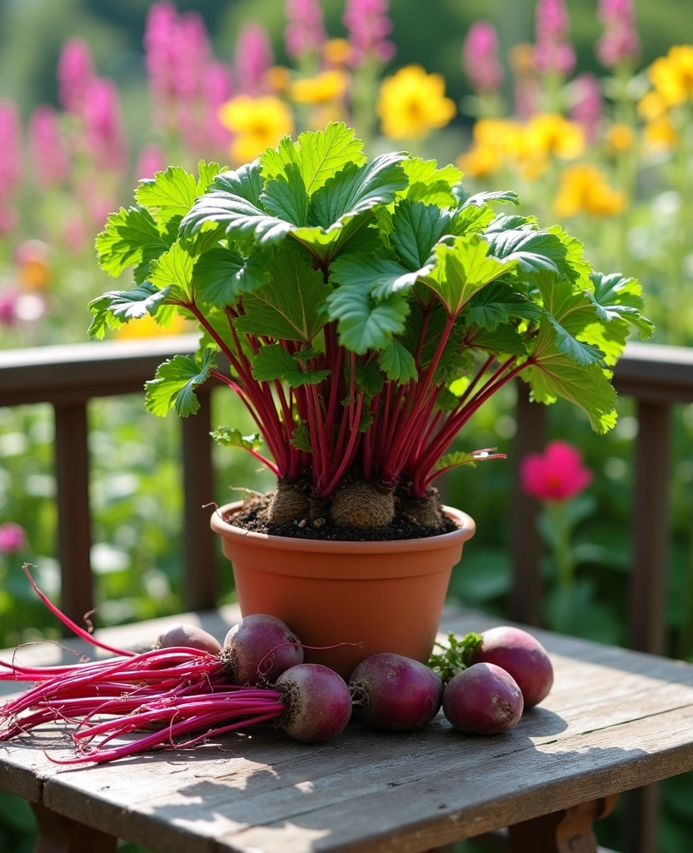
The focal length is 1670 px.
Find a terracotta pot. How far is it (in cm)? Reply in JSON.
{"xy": [347, 588], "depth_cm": 132.8}
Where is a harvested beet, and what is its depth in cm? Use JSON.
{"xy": [395, 691], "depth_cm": 128.9}
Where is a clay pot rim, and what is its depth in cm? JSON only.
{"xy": [344, 546], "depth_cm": 130.4}
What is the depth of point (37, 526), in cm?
260.7
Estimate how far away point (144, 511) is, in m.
2.696
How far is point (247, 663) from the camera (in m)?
1.288
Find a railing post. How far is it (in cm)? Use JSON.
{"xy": [525, 512], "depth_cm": 201.9}
